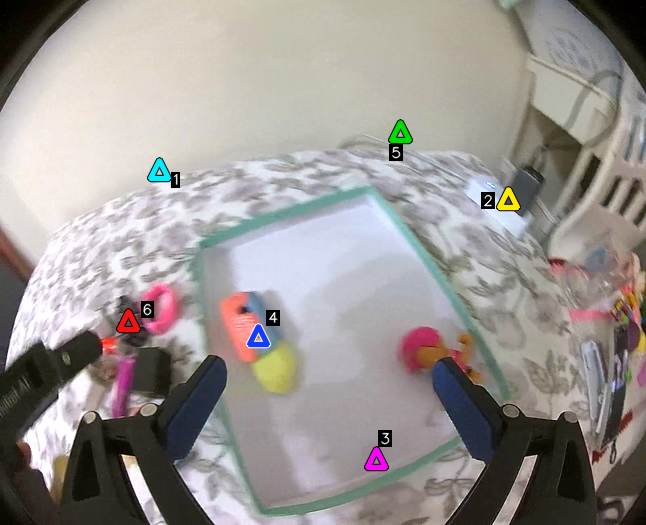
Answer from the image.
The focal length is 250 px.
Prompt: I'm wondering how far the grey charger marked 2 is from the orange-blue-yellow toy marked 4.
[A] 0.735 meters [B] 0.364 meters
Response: B

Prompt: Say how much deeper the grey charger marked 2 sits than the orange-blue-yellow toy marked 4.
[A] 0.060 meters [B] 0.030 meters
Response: A

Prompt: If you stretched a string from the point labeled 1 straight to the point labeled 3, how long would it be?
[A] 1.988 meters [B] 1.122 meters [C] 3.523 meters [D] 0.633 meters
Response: D

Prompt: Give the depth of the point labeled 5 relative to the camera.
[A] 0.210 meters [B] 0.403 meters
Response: B

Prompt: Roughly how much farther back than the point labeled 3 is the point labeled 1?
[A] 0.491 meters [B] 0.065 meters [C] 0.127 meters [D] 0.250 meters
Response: D

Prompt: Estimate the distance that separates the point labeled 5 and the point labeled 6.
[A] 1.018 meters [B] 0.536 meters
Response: B

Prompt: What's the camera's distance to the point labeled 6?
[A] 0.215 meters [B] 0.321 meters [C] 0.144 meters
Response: A

